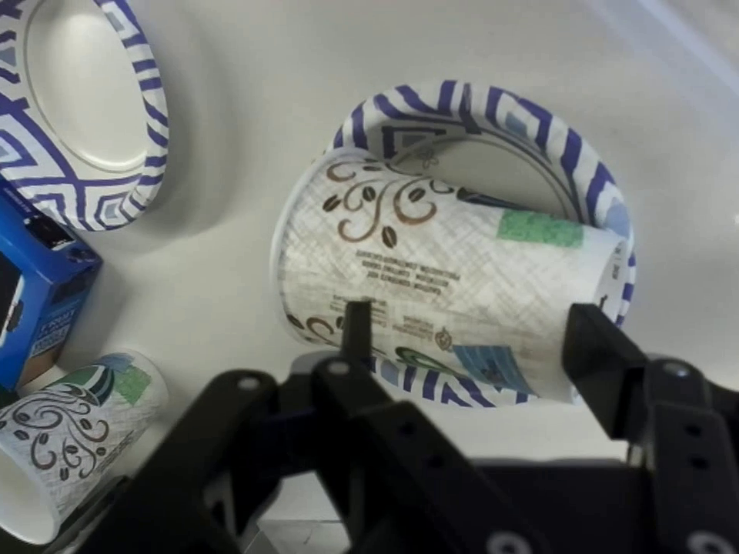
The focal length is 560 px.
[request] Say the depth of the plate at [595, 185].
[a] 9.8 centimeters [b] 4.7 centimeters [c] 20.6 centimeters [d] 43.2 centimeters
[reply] [c] 20.6 centimeters
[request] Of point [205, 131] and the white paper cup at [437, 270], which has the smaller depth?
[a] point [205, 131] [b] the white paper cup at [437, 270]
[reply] [b] the white paper cup at [437, 270]
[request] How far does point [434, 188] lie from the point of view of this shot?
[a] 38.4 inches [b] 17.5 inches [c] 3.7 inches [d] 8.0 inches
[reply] [d] 8.0 inches
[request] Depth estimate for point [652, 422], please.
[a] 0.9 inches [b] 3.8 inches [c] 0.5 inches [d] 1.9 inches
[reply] [b] 3.8 inches
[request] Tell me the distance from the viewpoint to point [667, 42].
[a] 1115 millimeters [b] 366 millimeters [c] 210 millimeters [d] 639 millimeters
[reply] [c] 210 millimeters
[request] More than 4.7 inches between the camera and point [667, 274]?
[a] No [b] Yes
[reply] [b] Yes
